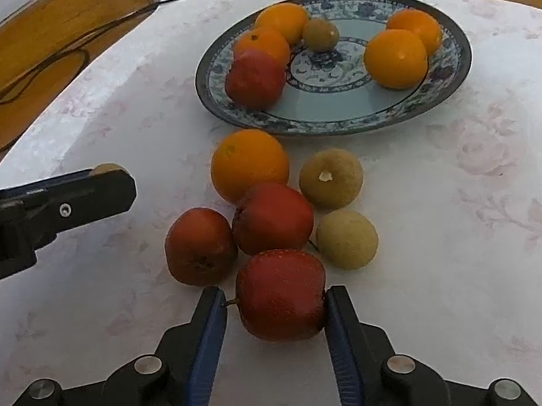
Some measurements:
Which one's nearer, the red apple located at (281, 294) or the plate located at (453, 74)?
the red apple
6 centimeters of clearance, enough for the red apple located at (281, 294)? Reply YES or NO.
YES
